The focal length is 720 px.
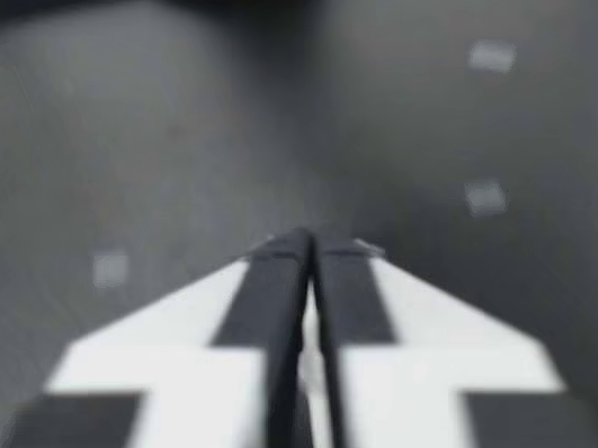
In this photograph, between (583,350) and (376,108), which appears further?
(376,108)

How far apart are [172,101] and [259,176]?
0.356 ft

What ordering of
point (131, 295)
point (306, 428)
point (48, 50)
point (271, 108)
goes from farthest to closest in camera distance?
point (48, 50)
point (271, 108)
point (131, 295)
point (306, 428)

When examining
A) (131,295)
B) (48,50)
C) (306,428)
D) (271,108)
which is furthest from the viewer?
(48,50)

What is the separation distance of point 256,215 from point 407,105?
0.127 m

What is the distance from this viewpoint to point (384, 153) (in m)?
0.437

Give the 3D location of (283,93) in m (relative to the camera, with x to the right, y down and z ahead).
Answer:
(-0.011, -0.089, 0.493)

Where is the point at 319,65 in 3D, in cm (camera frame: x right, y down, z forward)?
(1.4, -11.1, 50.9)

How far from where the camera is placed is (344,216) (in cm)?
40.7

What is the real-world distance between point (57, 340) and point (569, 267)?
266 millimetres

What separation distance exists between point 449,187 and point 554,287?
0.287ft

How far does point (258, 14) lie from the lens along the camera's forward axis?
570 mm

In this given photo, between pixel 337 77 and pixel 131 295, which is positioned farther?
pixel 337 77

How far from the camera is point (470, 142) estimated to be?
0.431 metres

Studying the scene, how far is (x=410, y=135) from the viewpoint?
0.444 metres

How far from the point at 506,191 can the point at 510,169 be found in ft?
0.059

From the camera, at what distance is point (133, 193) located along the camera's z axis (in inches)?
17.71

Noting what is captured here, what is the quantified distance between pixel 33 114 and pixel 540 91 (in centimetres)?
35.5

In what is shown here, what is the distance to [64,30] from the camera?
0.608 metres

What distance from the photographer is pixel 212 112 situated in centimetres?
49.2

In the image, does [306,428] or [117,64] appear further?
[117,64]

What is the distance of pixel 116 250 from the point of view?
418 mm

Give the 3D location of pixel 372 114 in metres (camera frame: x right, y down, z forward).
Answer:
(0.047, -0.071, 0.464)
